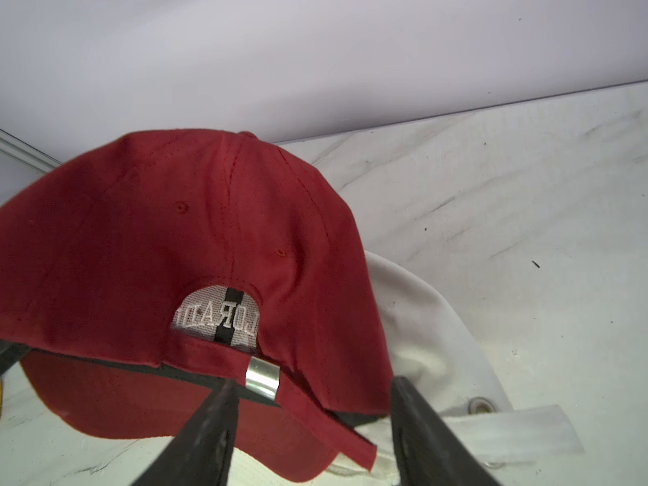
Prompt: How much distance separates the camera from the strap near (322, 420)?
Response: 14.0 centimetres

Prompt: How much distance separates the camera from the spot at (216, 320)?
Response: 16.9 centimetres

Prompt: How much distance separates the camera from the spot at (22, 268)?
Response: 11.0 centimetres

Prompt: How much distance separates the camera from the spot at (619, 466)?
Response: 21.0 centimetres

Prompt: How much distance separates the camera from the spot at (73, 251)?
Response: 12.3 centimetres

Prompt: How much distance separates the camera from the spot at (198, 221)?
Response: 15.3 centimetres

